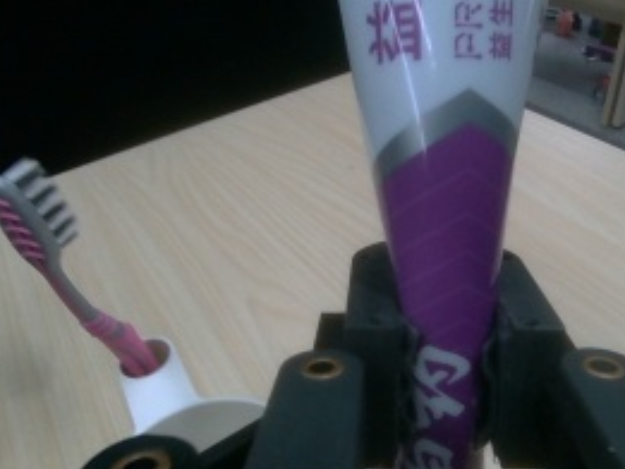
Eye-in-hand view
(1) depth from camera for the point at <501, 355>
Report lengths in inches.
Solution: 2.8 inches
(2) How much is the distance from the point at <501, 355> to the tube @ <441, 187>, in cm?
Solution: 2.5 centimeters
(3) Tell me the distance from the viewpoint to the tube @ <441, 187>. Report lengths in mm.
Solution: 72 millimeters
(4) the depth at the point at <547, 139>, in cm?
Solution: 48.2 centimeters
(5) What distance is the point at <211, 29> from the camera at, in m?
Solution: 0.663 meters
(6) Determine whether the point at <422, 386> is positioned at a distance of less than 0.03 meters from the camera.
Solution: no
